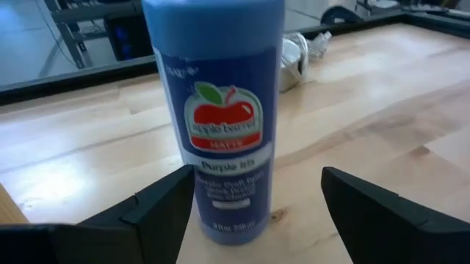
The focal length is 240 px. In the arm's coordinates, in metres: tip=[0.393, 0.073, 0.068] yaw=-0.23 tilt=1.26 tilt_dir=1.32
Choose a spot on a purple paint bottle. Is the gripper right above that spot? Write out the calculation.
Purple paint bottle: pixel (224, 110)
Where the gripper would land: (254, 204)
Error right in the picture ≈ -0.017 m
Error up in the picture ≈ 0.002 m
Picture right, in the arm's axes = (cos(yaw), sin(yaw)) = (cos(-0.23), sin(-0.23)) = (0.974, -0.228)
Picture up, in the arm's axes = (-sin(yaw), cos(yaw)) = (0.228, 0.974)
Move = error right × picture right + error up × picture up = -0.017 × (0.974, -0.228) + 0.002 × (0.228, 0.974) = (-0.016, 0.006) m
Target = tip + move = (0.393, 0.073) + (-0.016, 0.006) = (0.377, 0.079) m
Length of the move = √((-0.016)² + 0.006²) = 0.017 m
Lined up (within 0.02 m)? 0.017 < 0.02, so yes
